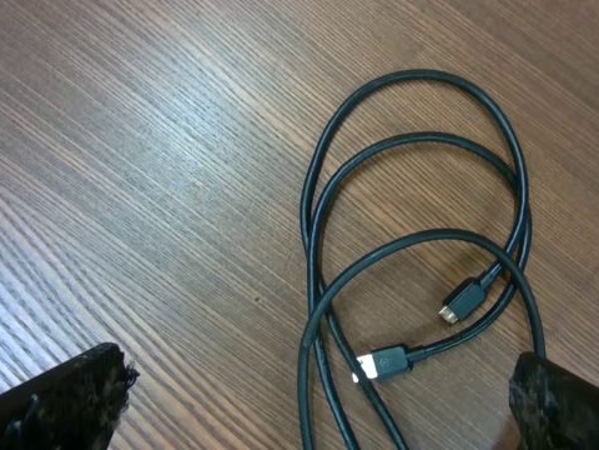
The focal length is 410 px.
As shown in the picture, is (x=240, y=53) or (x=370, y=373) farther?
(x=240, y=53)

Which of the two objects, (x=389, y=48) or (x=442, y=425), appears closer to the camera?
(x=442, y=425)

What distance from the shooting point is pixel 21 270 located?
22.4cm

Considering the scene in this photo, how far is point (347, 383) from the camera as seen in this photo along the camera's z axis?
0.714ft

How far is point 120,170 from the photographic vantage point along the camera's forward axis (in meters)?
0.229

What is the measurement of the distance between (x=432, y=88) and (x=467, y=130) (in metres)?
0.032

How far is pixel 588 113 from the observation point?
231 mm

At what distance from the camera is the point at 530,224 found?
224 mm

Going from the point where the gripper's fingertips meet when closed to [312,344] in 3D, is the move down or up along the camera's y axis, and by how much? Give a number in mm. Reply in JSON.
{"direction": "down", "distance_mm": 30}

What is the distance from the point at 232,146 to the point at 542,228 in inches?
7.23

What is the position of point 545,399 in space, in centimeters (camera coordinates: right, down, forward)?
(5.0, 3.5, 7.9)

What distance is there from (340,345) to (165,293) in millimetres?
98

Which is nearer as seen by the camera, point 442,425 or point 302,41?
point 442,425

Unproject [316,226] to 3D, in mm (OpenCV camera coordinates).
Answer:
(9, 1, 220)

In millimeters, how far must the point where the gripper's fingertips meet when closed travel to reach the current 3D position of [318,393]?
135

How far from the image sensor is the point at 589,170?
228mm

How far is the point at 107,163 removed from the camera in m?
0.229

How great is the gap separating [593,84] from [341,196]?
0.170m

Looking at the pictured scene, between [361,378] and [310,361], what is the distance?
1.13 inches

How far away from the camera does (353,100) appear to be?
230 millimetres

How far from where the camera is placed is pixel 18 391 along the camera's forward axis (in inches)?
2.75

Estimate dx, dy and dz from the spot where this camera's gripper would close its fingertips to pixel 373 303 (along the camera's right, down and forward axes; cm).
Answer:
(3.6, 0.9, 12.6)

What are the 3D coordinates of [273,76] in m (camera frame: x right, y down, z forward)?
(-0.014, -0.085, 0.234)

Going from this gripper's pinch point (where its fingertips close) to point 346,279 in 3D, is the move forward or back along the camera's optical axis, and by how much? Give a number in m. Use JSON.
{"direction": "forward", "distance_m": 0.113}

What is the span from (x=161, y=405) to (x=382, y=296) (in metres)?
0.131
